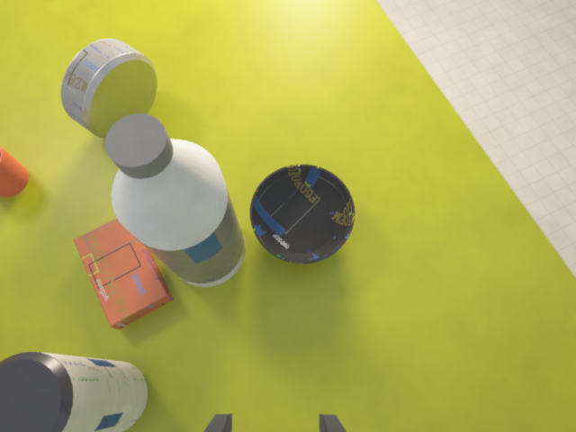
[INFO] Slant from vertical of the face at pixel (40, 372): 90°
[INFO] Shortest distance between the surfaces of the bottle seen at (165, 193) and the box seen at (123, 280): 1.0 cm
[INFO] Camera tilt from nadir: 21°
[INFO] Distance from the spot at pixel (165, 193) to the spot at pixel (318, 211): 18.4 cm
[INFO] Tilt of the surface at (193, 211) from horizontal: 61°
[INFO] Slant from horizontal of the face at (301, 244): 0°
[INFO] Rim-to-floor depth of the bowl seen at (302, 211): 2.8 cm
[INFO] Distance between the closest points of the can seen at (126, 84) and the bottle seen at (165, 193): 10.4 cm
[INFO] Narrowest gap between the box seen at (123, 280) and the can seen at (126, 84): 7.8 cm
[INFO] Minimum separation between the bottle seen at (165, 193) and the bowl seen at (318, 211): 0.9 cm
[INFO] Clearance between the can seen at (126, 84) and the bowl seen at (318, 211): 14.8 cm
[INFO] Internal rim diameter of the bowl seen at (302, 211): 8.4 cm
